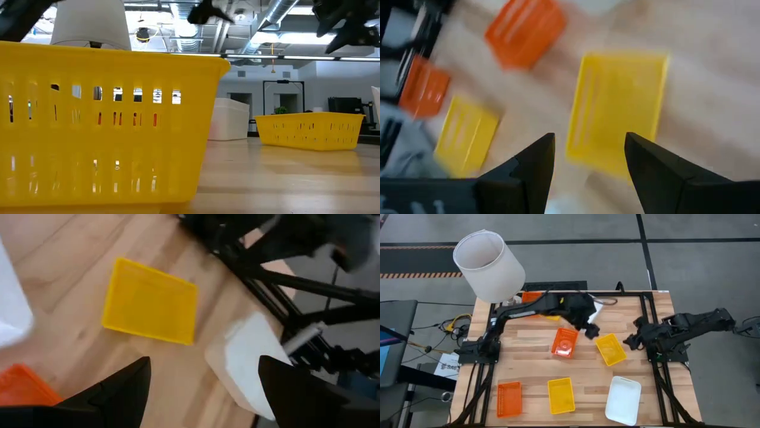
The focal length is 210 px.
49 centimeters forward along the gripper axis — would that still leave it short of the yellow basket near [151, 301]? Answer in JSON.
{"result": false}

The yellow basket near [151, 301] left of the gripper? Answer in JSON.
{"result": true}

